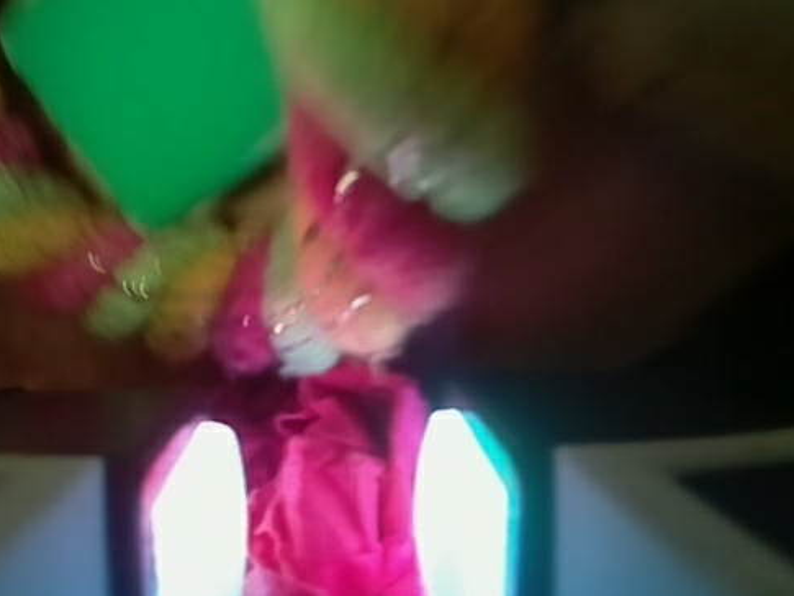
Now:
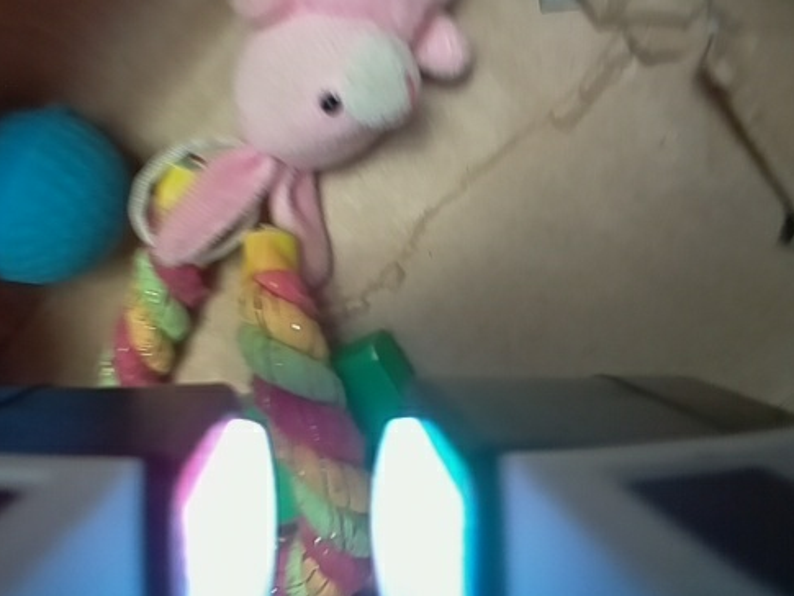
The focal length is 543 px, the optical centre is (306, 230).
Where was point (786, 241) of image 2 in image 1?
out of view
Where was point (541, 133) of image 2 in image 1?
out of view
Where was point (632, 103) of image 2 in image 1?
out of view
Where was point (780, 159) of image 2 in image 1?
out of view
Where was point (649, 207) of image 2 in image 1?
out of view
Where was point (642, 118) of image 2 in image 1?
out of view
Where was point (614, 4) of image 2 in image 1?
out of view
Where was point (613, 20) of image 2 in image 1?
out of view
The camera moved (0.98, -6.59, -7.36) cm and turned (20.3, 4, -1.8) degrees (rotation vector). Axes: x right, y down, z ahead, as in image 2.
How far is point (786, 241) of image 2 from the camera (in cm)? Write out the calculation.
Match in image 1: out of view, so can't triangulate
Depth by eye ≈ 11.7 cm
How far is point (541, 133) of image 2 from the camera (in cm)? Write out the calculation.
Match in image 1: out of view, so can't triangulate
Depth by eye ≈ 12.7 cm
